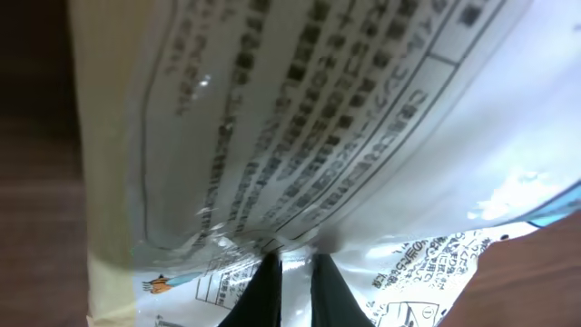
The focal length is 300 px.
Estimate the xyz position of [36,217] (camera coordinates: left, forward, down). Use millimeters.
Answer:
(69, 79, 14)

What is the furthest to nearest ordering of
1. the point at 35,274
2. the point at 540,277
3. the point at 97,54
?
1. the point at 540,277
2. the point at 35,274
3. the point at 97,54

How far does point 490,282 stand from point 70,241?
0.679 ft

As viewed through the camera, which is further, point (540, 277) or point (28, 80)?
point (540, 277)

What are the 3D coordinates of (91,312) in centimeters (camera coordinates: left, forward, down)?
(7.2, 10.5, 5.3)

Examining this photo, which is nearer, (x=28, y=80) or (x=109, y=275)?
(x=28, y=80)

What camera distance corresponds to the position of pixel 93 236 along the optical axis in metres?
0.086

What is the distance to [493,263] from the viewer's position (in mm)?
159

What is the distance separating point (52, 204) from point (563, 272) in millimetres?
270

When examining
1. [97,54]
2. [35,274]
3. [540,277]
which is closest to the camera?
[97,54]

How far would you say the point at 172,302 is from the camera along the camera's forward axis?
0.104 meters

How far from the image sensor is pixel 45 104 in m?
0.065

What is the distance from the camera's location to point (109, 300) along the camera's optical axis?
0.332 feet

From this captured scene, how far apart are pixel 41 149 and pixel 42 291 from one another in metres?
0.055

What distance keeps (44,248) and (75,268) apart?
0.038ft

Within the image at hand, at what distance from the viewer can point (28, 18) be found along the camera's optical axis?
0.183 ft

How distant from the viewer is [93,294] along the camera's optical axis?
10.0 cm

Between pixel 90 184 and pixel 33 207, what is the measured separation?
17 millimetres

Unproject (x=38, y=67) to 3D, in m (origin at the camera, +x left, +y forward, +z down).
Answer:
(0.052, 0.060, -0.020)

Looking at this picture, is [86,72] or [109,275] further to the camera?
[109,275]

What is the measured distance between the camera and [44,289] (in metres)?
0.094

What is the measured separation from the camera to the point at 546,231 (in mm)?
153
